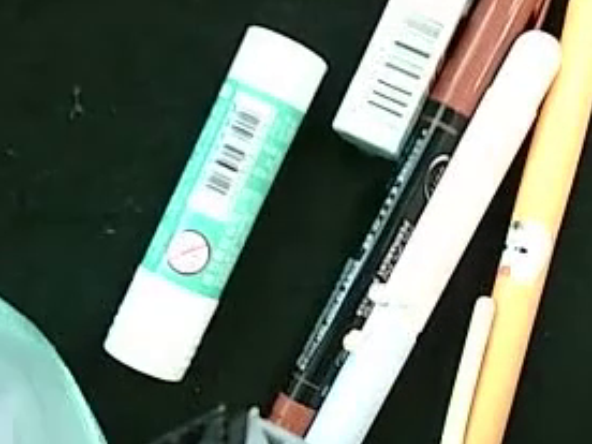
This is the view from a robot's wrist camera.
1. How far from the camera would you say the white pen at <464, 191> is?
~0.224 m.
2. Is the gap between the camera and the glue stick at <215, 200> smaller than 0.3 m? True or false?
True.
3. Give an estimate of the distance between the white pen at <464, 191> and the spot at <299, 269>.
~0.045 m.
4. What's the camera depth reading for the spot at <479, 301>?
~0.224 m.
